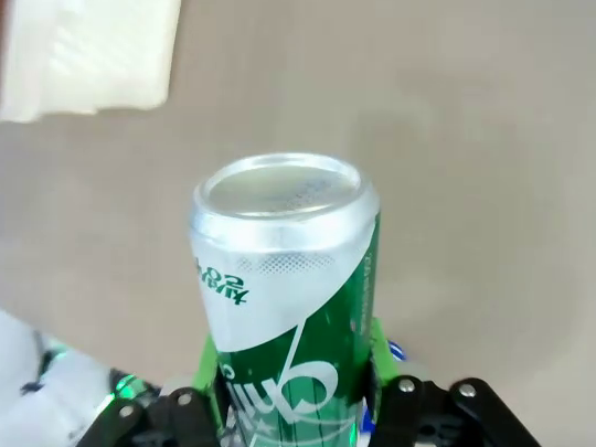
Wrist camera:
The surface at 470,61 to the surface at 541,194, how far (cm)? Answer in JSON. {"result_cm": 13.1}
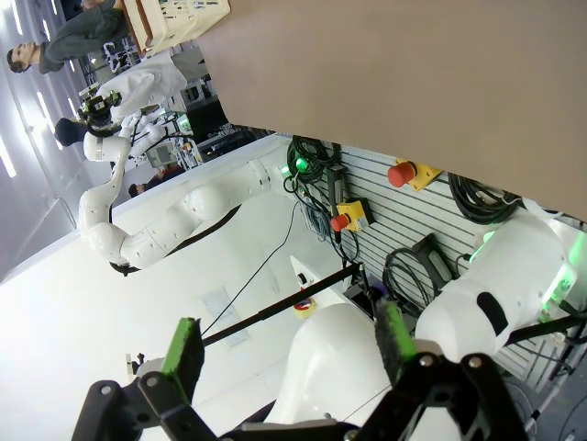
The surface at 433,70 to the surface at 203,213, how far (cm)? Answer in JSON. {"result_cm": 76.8}
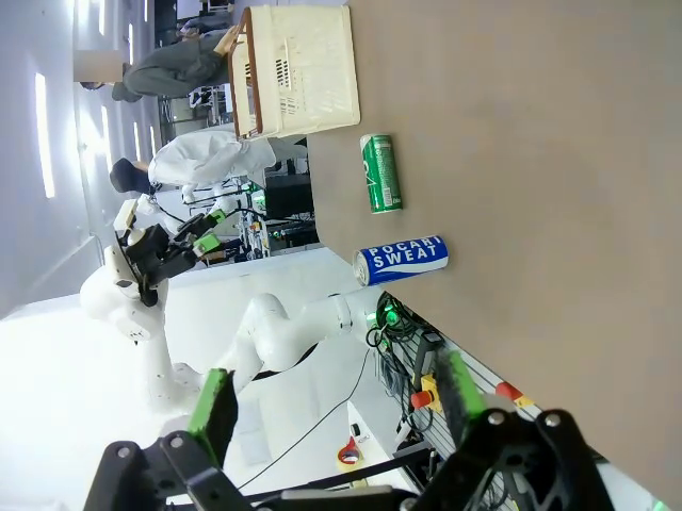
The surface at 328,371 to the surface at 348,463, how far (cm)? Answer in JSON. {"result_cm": 100.9}
